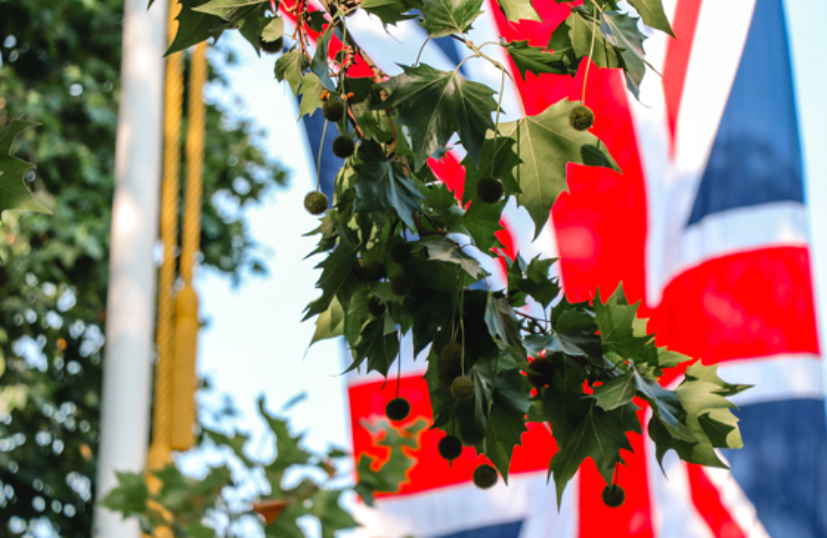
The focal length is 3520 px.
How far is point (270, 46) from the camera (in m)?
4.485
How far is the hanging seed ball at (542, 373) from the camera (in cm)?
434.1
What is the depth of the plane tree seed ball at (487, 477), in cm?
442.2
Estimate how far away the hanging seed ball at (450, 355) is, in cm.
427.0
